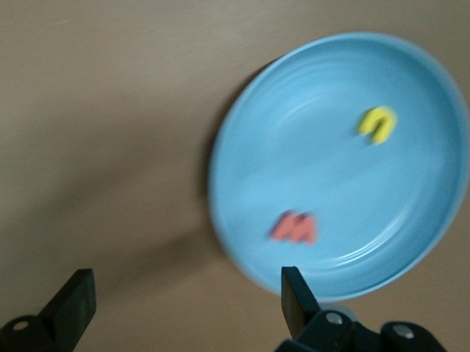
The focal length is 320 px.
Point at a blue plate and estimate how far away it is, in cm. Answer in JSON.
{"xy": [292, 151], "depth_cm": 23.7}
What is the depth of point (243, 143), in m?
0.225
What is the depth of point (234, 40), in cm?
21.8
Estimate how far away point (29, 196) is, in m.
0.219
